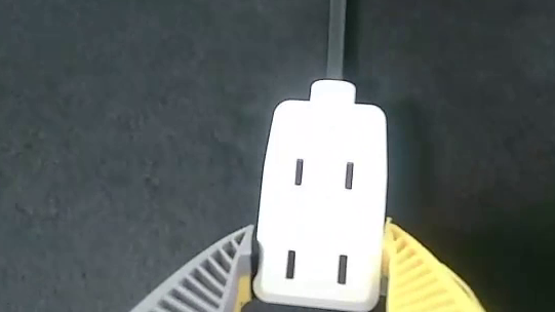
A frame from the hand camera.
Before the grasp: does the outlet socket at 321,199 fit within a 0.01 meters grip aperture? True or false? Answer: False.
what length is the outlet socket at 321,199 Answer: Approx. 0.051 meters.
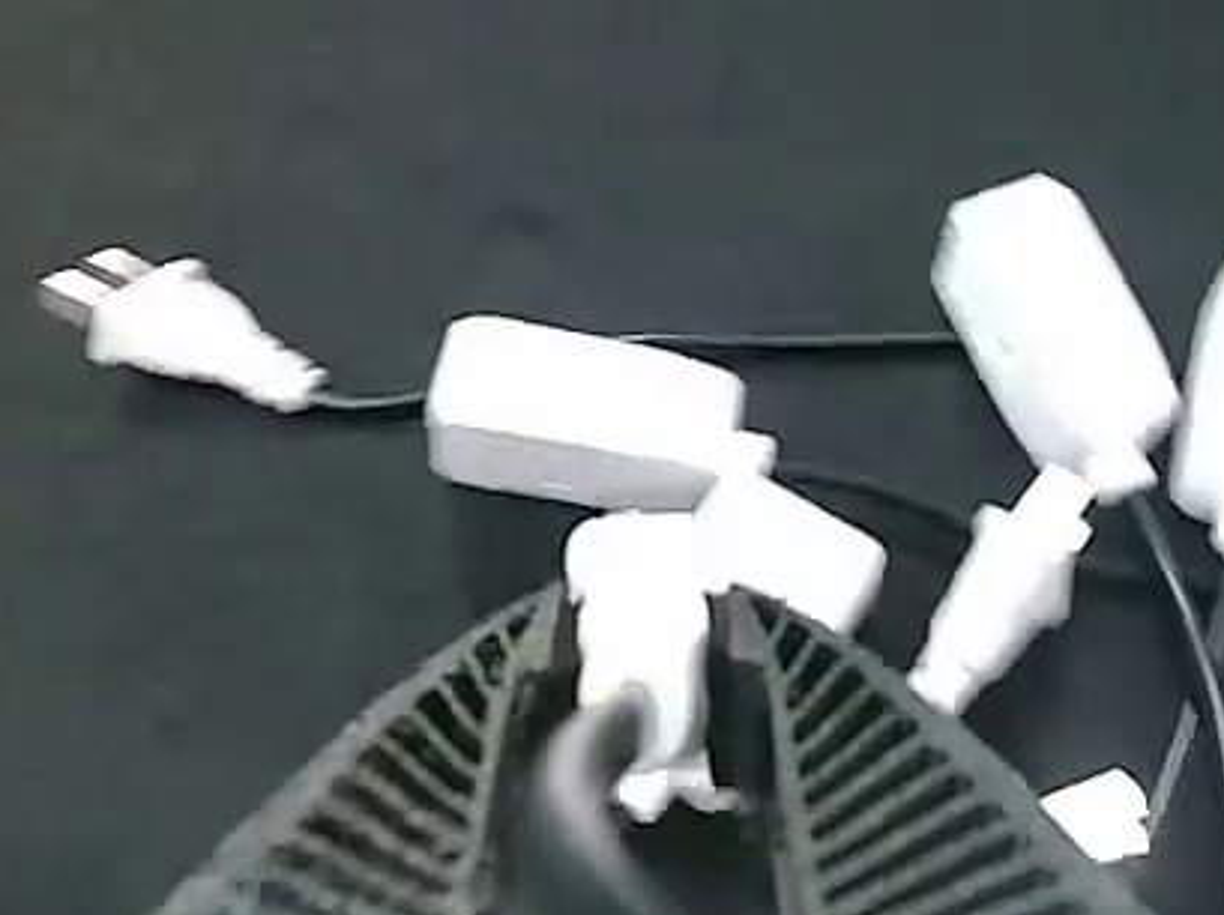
Before the grasp: does the lone socket block at 576,414 fit within a 0.07 meters grip aperture? True or false? Answer: True.
what length is the lone socket block at 576,414 Answer: Approx. 0.059 meters.
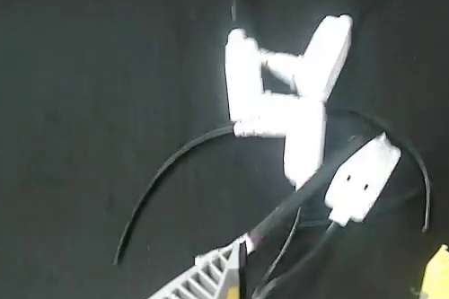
what length is the white socket at 362,180 Answer: Approx. 0.063 meters.
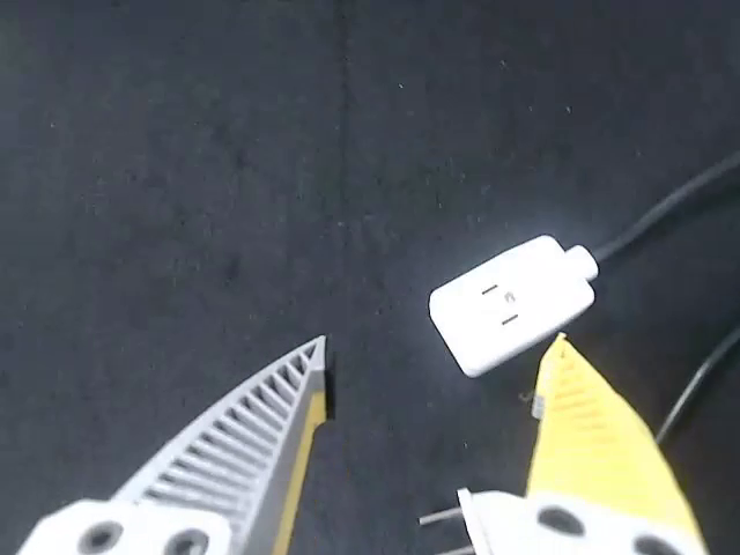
what length is the rounded white socket at 509,303 Answer: Approx. 0.058 meters.
